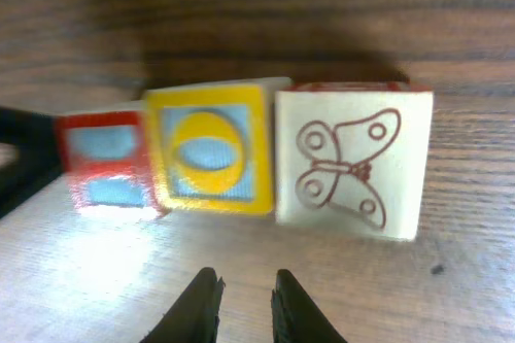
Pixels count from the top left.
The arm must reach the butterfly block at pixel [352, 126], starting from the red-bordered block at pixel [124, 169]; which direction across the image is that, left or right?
Right.
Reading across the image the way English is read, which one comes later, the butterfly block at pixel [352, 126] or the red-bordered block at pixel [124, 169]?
The butterfly block.
